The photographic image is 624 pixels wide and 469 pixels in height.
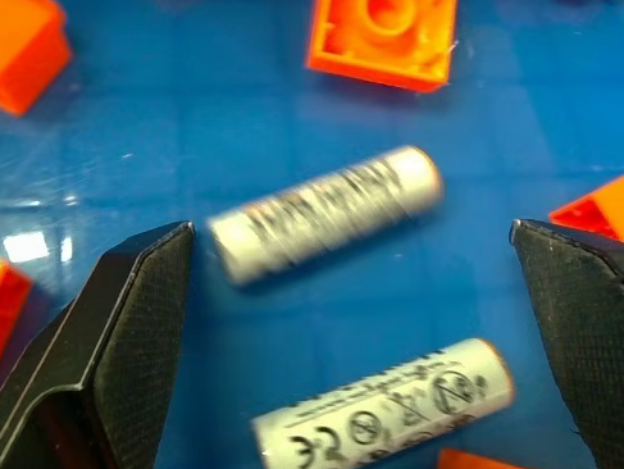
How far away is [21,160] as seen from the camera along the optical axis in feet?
0.34

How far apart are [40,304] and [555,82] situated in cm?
13.7

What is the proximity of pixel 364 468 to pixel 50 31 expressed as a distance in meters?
0.11

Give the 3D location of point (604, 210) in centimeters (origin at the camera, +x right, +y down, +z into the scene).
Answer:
(6.2, -0.5, 11.1)

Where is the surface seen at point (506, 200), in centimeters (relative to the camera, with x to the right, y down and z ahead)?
(4.6, -0.8, 12.4)

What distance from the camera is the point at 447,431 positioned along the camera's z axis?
4.20 inches

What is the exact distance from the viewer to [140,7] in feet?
0.39

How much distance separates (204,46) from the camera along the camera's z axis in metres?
0.12

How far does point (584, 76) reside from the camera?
14.1 centimetres

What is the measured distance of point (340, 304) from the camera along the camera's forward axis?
109 millimetres

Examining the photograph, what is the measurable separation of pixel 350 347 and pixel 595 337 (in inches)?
1.77

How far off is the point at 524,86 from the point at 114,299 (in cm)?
11.7

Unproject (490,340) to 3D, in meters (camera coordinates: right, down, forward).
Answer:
(0.038, 0.023, 0.114)

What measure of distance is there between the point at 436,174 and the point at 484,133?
1.06 inches

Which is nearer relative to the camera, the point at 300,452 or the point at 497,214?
the point at 300,452

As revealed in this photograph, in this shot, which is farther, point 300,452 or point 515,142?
point 515,142

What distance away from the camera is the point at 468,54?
0.439 feet

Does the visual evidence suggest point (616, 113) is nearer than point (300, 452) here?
No

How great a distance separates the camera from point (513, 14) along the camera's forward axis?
0.465ft

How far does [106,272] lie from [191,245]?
0.104 feet

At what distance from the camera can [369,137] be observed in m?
0.12
